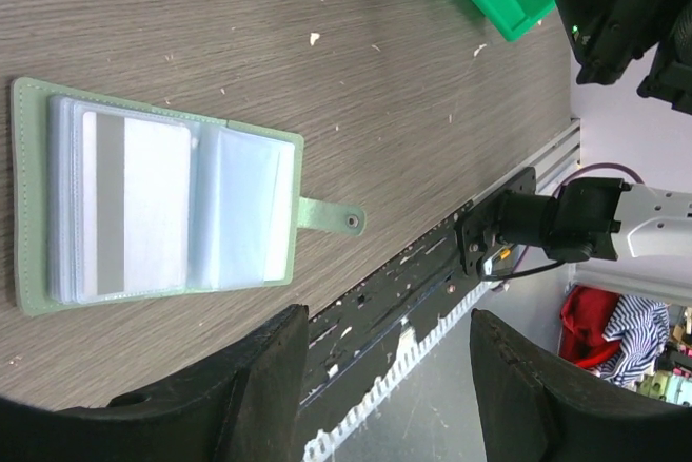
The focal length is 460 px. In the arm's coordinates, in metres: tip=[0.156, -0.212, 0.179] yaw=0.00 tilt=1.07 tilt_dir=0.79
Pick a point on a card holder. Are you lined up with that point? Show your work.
Card holder: pixel (163, 210)
Going straight down, the gripper lands at: (165, 255)
Gap right in the image ≈ 0.001 m
Gap up in the image ≈ 0.024 m
Image right, in the arm's axes = (cos(yaw), sin(yaw)) = (cos(0.00), sin(0.00)) = (1.000, 0.000)
Image up, in the arm's axes = (-sin(yaw), cos(yaw)) = (0.000, 1.000)
Move = gap right × image right + gap up × image up = 0.001 × (1.000, 0.000) + 0.024 × (0.000, 1.000) = (0.001, 0.024) m
Target = tip + move = (0.156, -0.212) + (0.001, 0.024) = (0.157, -0.188) m
Distance to move = √(0.001² + 0.024²) = 0.024 m
Lined up (within 0.02 m)? 0.024 ≥ 0.02, so no
